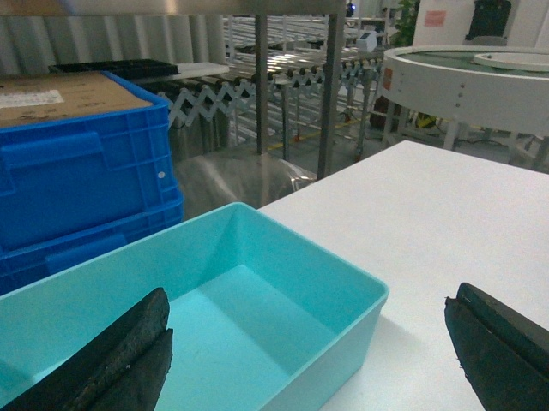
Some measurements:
To reach the light turquoise plastic bin, how far do I go left or right, up or down, forward or back?
=> 0.7 in left; 10.0 in down; 8.8 in forward
